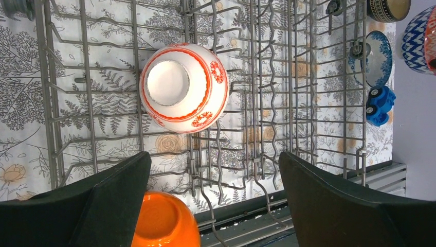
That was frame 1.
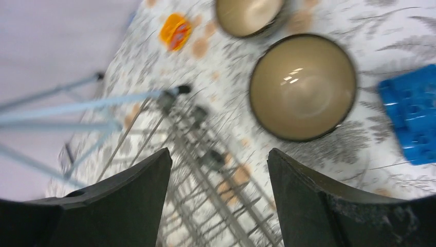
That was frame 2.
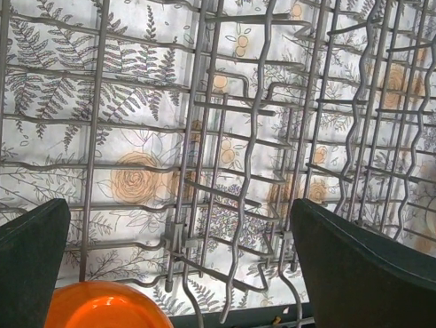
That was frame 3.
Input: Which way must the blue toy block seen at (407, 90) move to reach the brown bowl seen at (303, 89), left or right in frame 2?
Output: Left
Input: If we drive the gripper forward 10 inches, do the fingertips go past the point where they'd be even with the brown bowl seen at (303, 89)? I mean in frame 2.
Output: Yes
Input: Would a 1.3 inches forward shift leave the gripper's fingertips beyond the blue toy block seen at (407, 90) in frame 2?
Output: No
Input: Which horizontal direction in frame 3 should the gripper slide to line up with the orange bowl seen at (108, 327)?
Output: Left
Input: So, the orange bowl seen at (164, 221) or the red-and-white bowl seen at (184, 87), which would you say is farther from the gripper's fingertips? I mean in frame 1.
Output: The orange bowl
